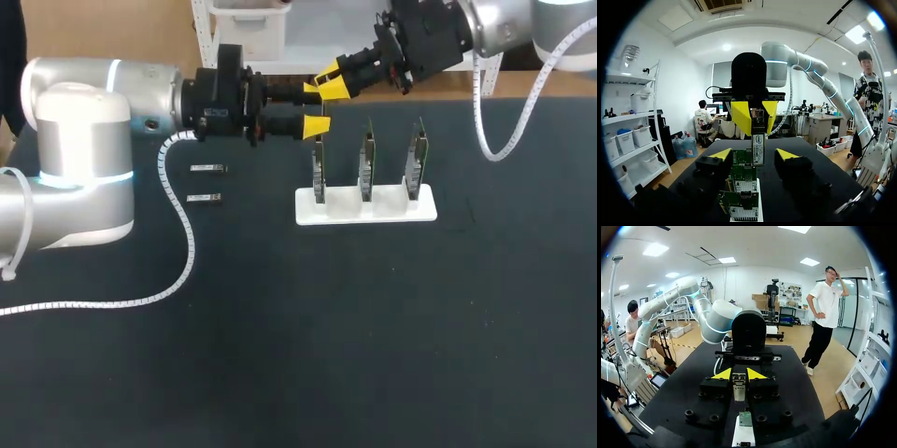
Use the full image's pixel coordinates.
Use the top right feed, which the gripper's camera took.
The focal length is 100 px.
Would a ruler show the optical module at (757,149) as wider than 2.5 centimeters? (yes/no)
No.
